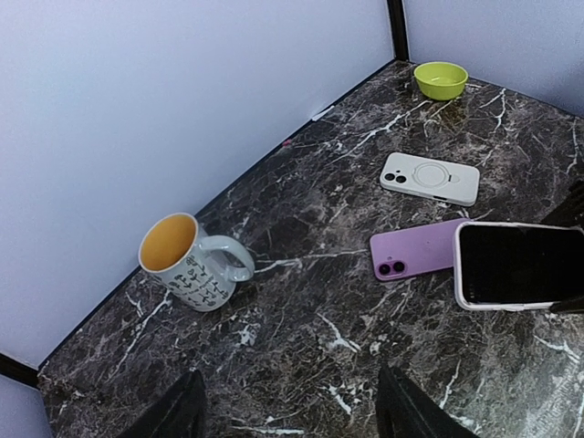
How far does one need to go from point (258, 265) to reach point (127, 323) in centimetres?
24.1

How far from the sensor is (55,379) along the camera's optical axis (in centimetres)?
41.0

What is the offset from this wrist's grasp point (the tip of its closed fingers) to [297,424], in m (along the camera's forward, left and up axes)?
(0.198, -0.012, -0.169)

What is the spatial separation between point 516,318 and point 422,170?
0.847ft

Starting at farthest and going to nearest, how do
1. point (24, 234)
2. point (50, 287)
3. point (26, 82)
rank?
point (50, 287)
point (24, 234)
point (26, 82)

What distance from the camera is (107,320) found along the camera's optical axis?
461 mm

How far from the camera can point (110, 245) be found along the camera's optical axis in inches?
19.40

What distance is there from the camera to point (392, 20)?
684mm

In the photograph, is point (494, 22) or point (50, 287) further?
point (494, 22)

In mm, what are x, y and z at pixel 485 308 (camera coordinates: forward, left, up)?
(206, -159, -70)

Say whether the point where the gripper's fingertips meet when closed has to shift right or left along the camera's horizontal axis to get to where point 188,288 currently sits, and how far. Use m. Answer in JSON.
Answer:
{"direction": "left", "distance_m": 0.119}

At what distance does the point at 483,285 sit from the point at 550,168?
0.348m

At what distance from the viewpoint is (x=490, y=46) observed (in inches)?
21.45

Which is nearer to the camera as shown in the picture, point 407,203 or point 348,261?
point 348,261

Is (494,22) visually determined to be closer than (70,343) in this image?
No

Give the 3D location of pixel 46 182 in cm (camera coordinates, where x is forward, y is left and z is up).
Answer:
(37.4, 35.7, 5.7)

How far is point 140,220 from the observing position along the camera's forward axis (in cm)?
51.4

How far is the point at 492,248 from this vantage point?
0.733 feet

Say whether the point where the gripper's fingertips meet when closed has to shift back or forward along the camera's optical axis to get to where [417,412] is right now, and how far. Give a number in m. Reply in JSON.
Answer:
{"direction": "back", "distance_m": 0.030}

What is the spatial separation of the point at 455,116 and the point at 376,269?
366mm

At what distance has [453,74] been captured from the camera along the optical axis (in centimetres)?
55.1

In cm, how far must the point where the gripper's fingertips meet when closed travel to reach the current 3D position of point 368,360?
26.1

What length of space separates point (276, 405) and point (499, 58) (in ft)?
2.675

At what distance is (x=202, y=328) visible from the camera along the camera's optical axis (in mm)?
404

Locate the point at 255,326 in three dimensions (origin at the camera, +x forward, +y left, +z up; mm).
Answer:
(384, 37, -136)

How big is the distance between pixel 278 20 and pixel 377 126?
10.84 inches

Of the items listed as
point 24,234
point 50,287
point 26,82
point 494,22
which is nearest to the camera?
point 26,82
